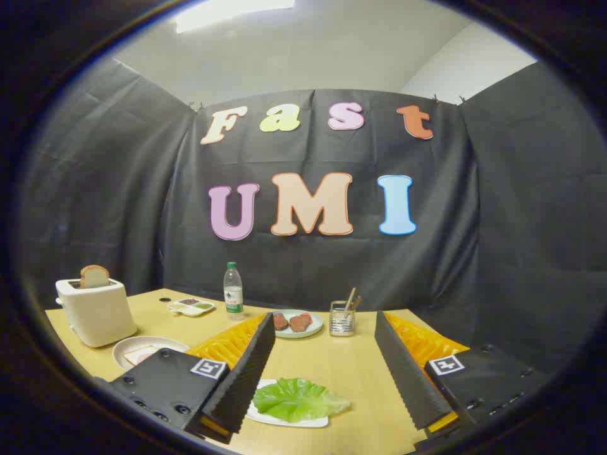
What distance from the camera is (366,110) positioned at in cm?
99.5

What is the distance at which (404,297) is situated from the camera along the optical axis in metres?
0.792

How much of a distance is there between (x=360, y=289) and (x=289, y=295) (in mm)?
340

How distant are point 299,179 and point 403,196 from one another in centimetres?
51.0

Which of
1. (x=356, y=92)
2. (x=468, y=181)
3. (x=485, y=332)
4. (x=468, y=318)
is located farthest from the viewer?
(x=356, y=92)

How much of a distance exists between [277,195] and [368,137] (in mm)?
598

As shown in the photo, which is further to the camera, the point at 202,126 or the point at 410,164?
the point at 202,126

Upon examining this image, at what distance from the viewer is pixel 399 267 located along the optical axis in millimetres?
830

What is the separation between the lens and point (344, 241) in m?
0.929

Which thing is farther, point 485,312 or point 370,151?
point 370,151

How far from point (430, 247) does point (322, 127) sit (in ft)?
2.949

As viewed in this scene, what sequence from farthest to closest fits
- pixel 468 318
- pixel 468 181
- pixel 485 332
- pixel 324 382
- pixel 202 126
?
pixel 202 126, pixel 468 181, pixel 468 318, pixel 485 332, pixel 324 382

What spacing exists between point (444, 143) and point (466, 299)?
3.143 feet

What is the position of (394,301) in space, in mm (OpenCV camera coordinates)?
(393, 374, 799)

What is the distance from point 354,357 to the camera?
0.410 meters

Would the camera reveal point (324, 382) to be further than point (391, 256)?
No

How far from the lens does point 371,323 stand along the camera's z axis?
627 mm

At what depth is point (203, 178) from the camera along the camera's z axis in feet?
3.634

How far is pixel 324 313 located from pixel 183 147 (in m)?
1.402

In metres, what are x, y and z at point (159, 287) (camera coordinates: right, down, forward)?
(-0.887, 0.391, 0.983)

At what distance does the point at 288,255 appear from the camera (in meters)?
0.975

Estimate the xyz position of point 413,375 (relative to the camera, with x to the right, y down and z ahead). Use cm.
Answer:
(4.5, 7.5, 5.8)

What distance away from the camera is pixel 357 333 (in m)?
0.556
